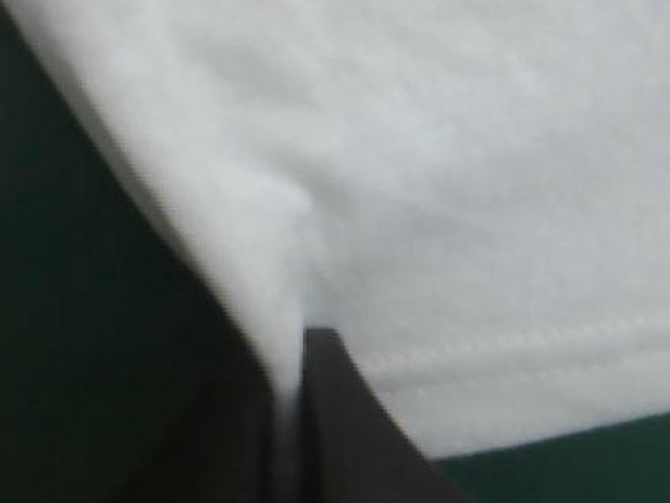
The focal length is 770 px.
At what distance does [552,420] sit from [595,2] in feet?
0.210

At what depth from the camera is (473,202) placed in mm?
109

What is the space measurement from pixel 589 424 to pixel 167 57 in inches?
3.42

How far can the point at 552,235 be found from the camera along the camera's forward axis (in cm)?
11.4

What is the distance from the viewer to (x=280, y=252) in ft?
0.348

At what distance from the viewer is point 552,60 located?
0.104m

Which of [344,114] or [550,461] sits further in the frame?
[550,461]

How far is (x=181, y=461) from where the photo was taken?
0.081 meters

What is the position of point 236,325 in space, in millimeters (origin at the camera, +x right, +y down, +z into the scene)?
(-14, 10, 108)

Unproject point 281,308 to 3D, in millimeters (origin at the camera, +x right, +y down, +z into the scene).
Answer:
(-7, 8, 108)

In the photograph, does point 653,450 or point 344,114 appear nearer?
point 344,114

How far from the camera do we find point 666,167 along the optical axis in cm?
11.4

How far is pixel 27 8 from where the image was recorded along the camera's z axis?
8.6 centimetres

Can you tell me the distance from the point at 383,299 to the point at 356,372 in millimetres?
15

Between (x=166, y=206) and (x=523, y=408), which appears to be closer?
(x=166, y=206)

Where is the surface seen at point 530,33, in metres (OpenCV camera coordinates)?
(0.026, -0.029, 0.102)

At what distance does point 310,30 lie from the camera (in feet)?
0.314

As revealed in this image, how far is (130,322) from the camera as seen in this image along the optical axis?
0.108 meters

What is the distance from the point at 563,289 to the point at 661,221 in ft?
0.057

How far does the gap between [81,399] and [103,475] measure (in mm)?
14

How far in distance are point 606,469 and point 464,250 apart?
0.049 metres
